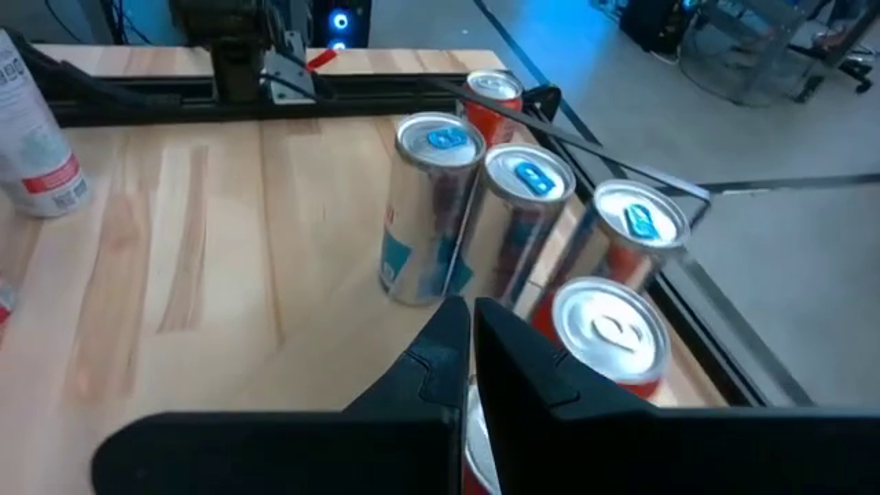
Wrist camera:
Question: In the image, which direction should the silver lid at (607,321) be nudged to increase its distance from the blue-and-silver can at (437,142), left or right?
Answer: right

Question: Suppose a cable pulls the red can at (492,84) and the silver lid at (607,321) toward the lens at the same speed. Does the red can at (492,84) arrive first?
Answer: no

Question: With a barrier placed midway between the silver lid at (607,321) and the blue-and-silver can at (437,142), which side of it in the image, right or left, would the arm reach to grab the silver lid at (607,321)?
Answer: right

